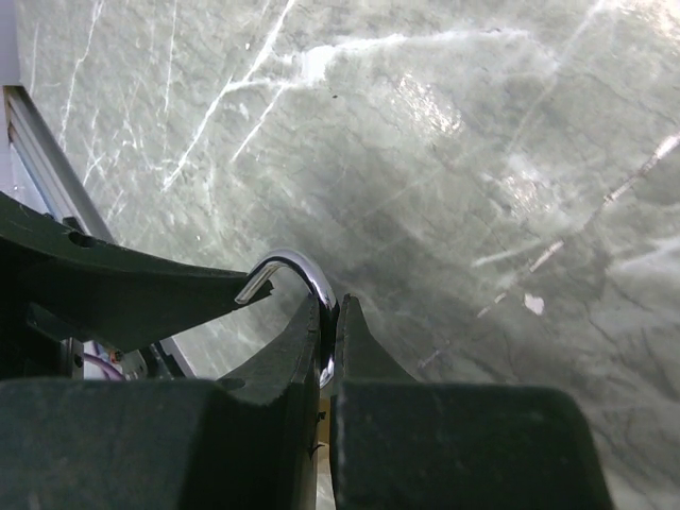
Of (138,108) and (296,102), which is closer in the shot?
(296,102)

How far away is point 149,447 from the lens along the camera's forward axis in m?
0.03

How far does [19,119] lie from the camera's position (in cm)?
49.6

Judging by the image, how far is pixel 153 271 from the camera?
0.16 m

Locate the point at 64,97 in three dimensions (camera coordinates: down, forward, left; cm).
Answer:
(-14.2, 37.7, 25.8)

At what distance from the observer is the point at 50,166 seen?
18.11 inches

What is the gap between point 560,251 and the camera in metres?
0.12

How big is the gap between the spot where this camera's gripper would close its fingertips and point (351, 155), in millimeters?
60

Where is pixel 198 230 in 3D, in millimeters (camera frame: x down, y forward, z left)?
(-15, 267, 96)

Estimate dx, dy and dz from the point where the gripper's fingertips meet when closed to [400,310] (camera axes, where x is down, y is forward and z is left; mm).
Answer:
(5, 20, -26)

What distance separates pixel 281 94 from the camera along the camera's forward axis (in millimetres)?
185

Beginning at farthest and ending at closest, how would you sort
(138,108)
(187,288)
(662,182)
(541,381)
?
(138,108)
(187,288)
(541,381)
(662,182)

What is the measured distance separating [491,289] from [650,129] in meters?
0.06

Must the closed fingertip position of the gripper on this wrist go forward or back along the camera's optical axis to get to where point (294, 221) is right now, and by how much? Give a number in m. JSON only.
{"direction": "forward", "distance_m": 0.051}

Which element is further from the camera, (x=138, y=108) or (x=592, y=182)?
(x=138, y=108)

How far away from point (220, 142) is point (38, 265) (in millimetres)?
114

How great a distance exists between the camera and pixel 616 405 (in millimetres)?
122

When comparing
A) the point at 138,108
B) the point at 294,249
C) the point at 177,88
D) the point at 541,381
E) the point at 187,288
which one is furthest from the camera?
the point at 138,108

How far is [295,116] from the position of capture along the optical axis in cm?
18.2

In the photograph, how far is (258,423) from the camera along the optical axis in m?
0.05

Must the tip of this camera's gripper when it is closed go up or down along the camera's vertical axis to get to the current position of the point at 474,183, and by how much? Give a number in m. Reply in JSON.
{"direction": "up", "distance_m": 0.041}

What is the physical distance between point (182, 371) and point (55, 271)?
0.24 m

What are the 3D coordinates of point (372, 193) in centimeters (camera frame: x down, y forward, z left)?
(-2.3, 16.4, -1.0)

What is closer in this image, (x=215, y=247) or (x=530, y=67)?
(x=530, y=67)

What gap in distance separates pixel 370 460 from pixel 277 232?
187 mm

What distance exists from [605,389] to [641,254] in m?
0.04

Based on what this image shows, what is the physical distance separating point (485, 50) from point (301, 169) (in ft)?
0.30
